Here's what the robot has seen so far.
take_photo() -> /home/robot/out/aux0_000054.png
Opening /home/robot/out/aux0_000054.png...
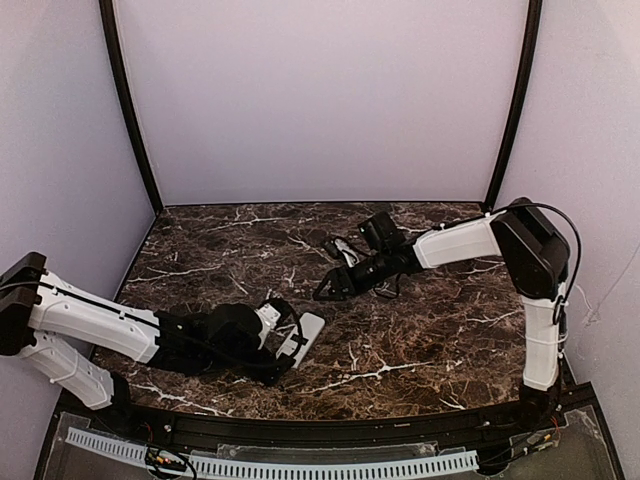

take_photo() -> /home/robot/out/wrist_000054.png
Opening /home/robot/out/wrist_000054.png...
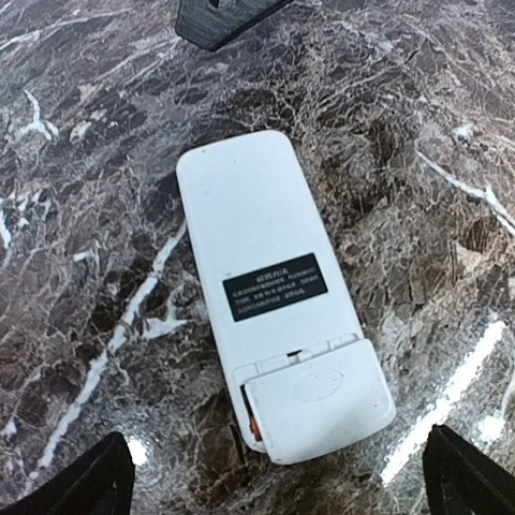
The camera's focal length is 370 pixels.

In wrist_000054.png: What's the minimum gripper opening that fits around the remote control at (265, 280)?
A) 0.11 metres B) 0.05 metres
B

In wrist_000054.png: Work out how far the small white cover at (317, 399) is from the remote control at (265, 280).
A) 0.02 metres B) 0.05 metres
B

